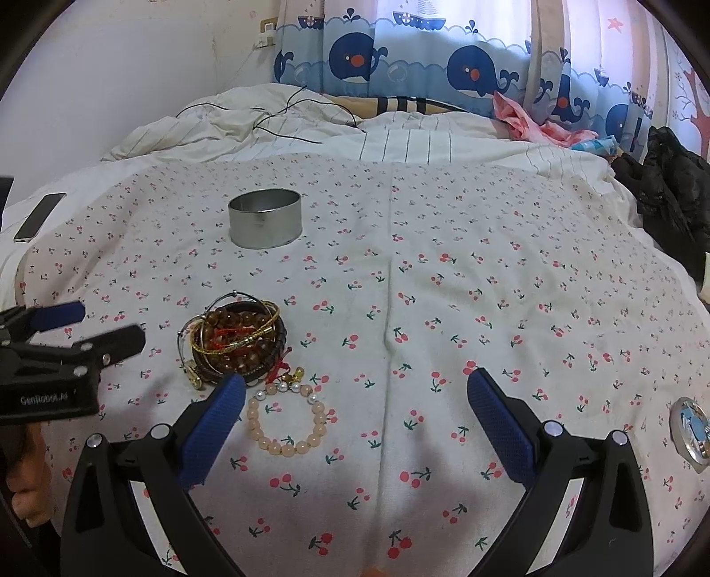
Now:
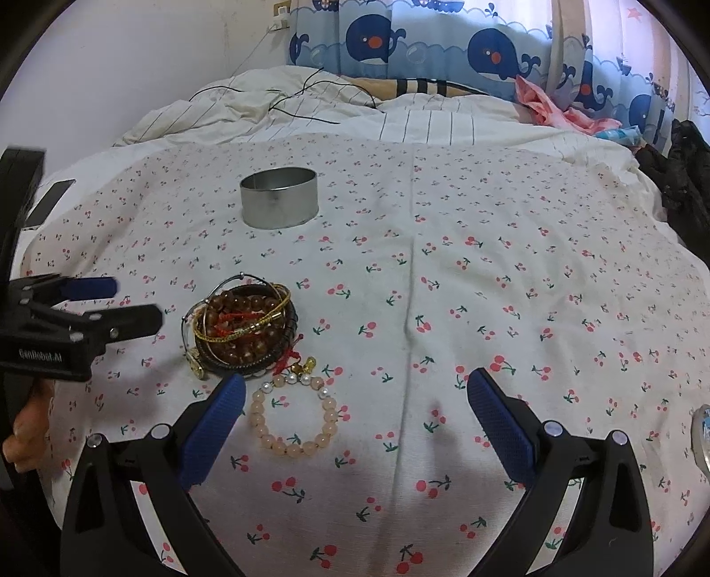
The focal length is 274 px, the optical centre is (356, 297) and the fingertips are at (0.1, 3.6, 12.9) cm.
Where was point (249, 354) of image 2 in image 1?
[243, 365]
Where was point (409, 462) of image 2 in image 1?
[392, 456]
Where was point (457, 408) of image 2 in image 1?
[434, 408]
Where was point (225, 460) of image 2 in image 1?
[225, 461]
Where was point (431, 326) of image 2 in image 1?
[407, 337]
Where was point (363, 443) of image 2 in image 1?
[350, 441]
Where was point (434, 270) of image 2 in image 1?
[410, 285]
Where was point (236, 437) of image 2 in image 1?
[234, 440]
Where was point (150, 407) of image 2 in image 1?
[151, 416]
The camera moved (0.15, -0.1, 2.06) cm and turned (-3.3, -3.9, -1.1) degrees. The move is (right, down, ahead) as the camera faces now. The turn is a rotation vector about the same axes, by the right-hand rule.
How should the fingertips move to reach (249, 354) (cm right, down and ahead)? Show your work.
In image 1: (243, 365)
Lens distortion: too large to triangulate
Estimated depth ≈ 17.1 cm
Right of the camera ≈ -7.2 cm
Down from the camera ≈ 3.8 cm
From the fingertips = (right, down, depth) - fingertips = (-7.2, 3.8, 17.1) - (0.1, 3.6, 12.9) = (-7.3, 0.2, 4.2) cm
Between the fingers? no
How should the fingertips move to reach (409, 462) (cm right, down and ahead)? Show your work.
In image 1: (392, 456)
Lens distortion: too large to triangulate
Estimated depth ≈ 12.1 cm
Right of the camera ≈ 2.7 cm
Down from the camera ≈ 8.5 cm
From the fingertips = (right, down, depth) - fingertips = (2.7, 8.5, 12.1) - (0.1, 3.6, 12.9) = (2.6, 4.9, -0.8) cm
Between the fingers? no
